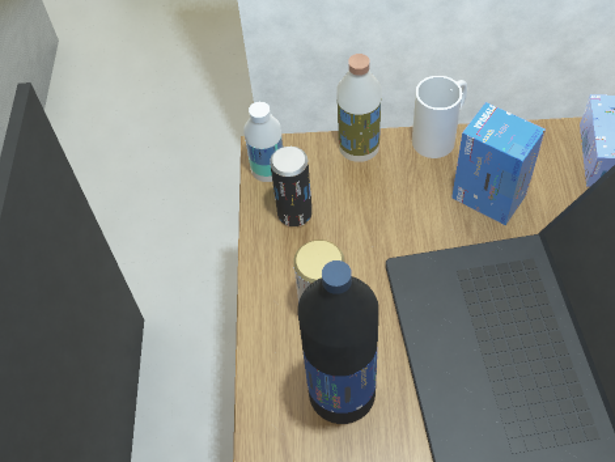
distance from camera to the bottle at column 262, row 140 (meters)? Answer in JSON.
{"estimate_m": 1.186}
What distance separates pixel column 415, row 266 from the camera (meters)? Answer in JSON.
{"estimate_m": 1.159}
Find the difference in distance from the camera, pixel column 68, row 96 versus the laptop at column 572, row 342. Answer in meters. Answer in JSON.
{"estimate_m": 1.196}
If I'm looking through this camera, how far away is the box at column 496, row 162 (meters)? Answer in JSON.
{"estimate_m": 1.107}
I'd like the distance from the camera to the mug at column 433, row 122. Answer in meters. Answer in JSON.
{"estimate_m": 1.206}
